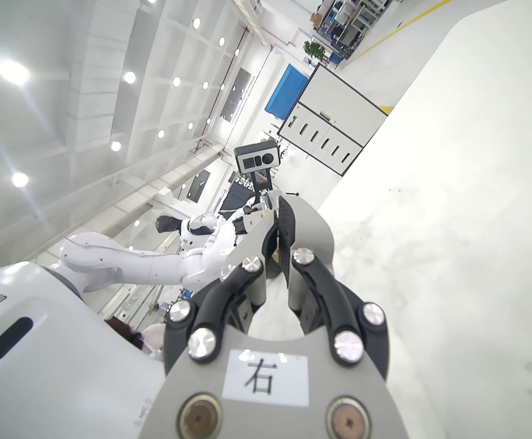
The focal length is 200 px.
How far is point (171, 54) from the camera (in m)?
3.62
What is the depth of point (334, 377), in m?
0.05
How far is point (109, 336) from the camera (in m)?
0.36
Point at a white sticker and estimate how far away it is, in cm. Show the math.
Position in the image: (255, 377)
Opposite edges: (226, 373), (308, 381)
Span in pixels = sqrt((308 - 226)**2 + (381 - 373)**2) = 82 px
Actual span ~ 2.2 cm
Depth = focal length * actual span / span in pixels = 200 * 2.2 / 82 = 5.4 cm
